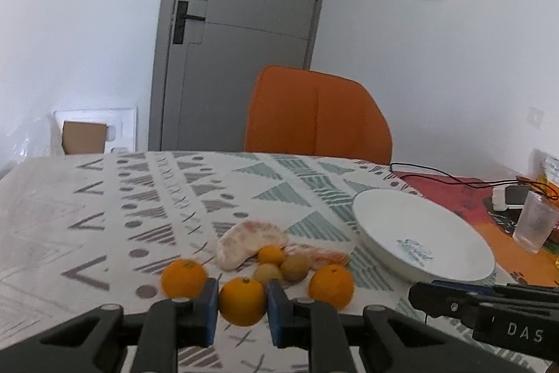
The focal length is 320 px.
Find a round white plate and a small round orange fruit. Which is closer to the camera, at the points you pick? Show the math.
Round white plate: at (424, 242), depth ~ 38.7 cm
Small round orange fruit: at (241, 299), depth ~ 13.1 cm
Compare the depths: 13.1 < 38.7
Closer: small round orange fruit
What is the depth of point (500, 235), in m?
0.479
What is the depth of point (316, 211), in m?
0.420
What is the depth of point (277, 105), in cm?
79.2
